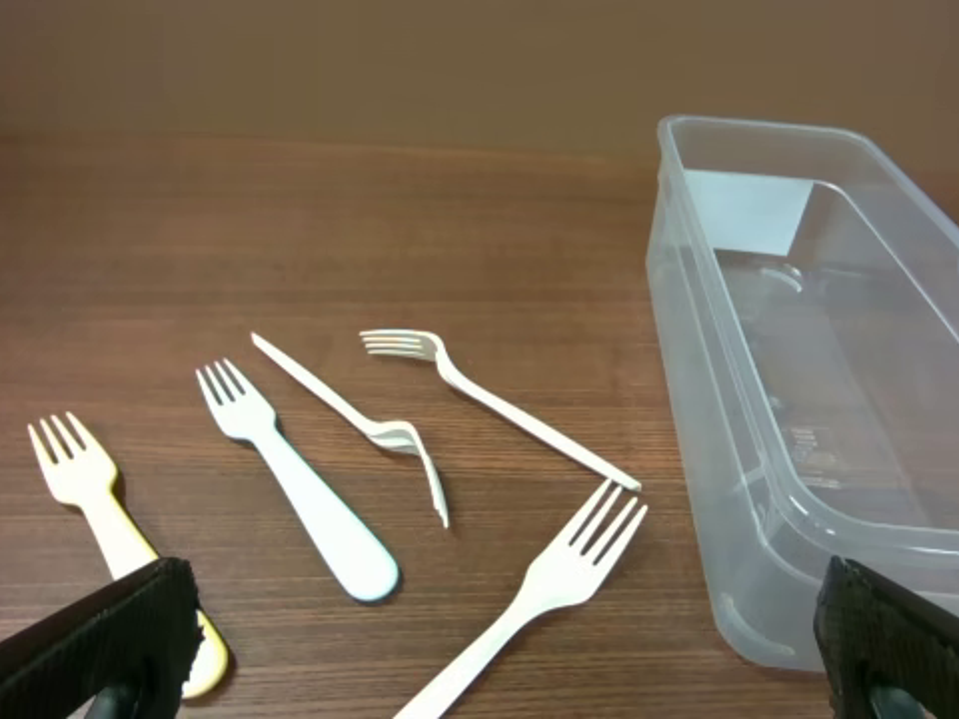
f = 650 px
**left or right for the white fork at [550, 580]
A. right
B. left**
A

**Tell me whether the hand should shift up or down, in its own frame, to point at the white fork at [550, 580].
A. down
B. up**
A

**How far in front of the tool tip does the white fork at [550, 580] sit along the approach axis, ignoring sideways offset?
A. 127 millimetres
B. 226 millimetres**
A

